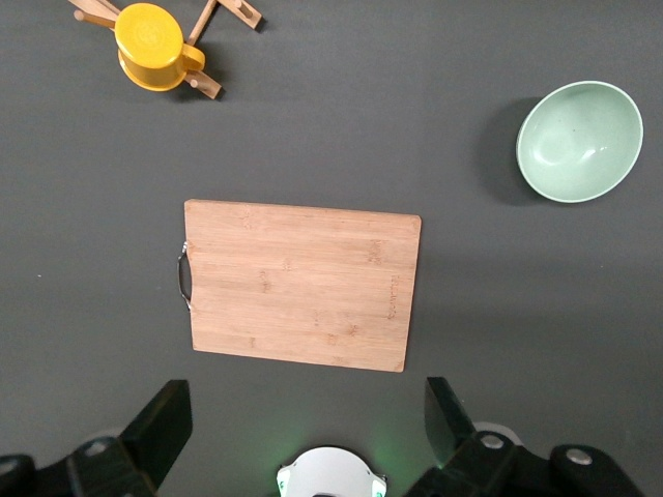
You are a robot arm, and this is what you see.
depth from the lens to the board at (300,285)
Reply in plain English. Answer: About 58.0 cm.
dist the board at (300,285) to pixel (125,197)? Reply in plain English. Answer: About 28.6 cm, straight-line.
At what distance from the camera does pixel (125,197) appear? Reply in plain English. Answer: 58.3 cm.
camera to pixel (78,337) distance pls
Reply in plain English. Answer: It's roughly 65.9 cm from the lens.
